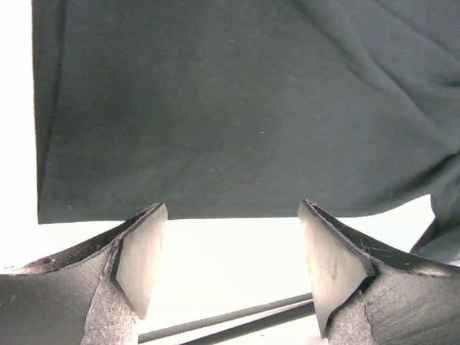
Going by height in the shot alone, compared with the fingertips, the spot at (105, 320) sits lower.
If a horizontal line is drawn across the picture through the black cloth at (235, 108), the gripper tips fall below it.
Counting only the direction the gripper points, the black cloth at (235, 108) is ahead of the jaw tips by 3 in.
